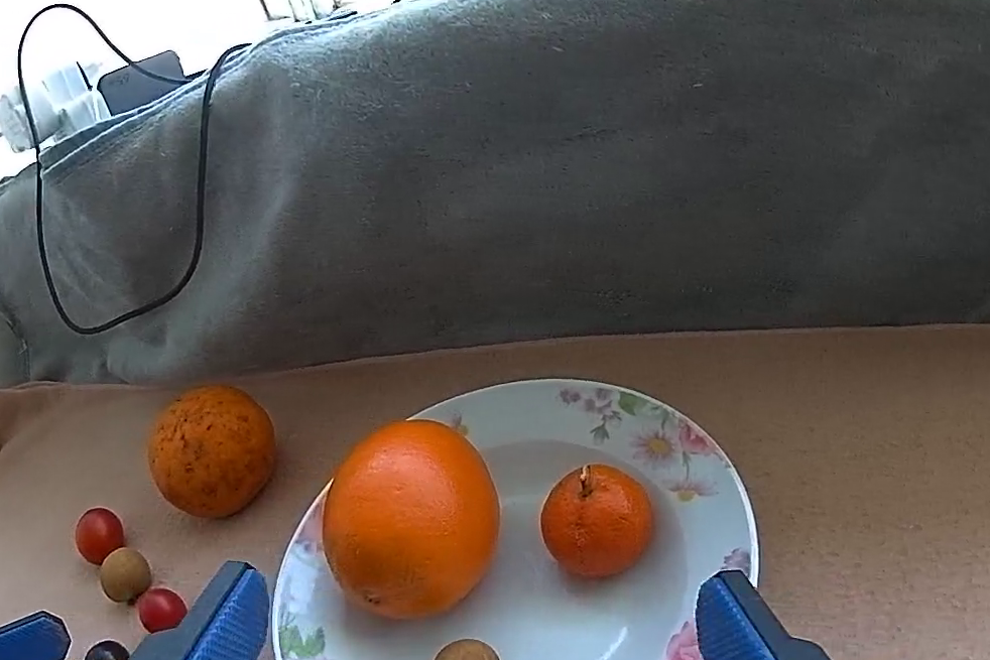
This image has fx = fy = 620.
Which of the big orange at (x=409, y=510) or the speckled orange at (x=213, y=446) would a right-to-left scan of the image pass over first?
Answer: The big orange
If this picture were projected onto a translucent screen, which side would the speckled orange at (x=213, y=446) be on for someone watching from behind it: right or left?
Answer: Right
